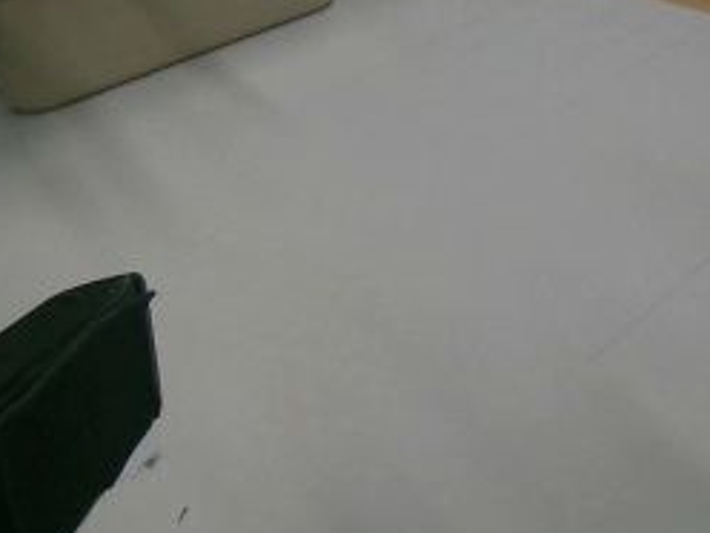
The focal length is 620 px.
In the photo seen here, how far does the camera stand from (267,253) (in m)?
0.28

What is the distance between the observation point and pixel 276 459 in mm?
206

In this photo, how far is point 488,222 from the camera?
0.28 m

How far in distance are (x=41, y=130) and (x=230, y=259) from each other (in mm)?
189

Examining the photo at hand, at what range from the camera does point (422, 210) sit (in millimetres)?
290

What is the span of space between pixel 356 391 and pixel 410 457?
3.3 centimetres

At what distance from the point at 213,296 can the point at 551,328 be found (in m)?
0.14

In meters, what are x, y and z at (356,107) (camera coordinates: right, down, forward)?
(0.002, -0.093, 0.366)

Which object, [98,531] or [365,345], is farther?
[365,345]

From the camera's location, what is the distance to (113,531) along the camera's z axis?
0.20 meters

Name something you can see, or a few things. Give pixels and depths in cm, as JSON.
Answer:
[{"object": "bin", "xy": [130, 4], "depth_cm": 39.9}]

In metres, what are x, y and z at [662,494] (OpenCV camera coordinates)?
(0.092, 0.068, 0.177)

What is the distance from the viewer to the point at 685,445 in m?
0.19

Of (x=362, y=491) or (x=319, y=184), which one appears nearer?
(x=362, y=491)

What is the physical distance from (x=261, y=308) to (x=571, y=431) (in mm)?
129

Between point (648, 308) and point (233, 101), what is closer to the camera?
point (648, 308)

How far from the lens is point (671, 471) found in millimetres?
182

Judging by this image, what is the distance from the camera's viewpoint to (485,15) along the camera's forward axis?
0.44 m
